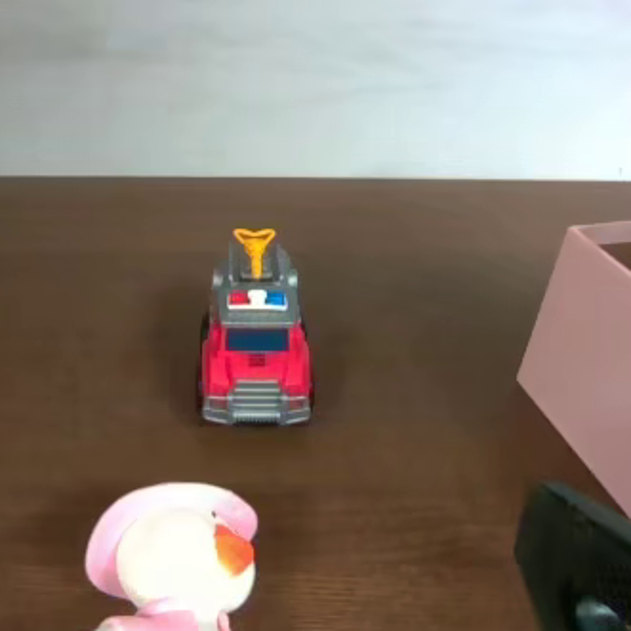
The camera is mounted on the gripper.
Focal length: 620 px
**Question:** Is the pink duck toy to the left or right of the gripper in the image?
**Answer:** left

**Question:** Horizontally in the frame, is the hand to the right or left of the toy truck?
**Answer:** left

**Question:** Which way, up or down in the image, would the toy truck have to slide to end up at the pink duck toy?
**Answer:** down

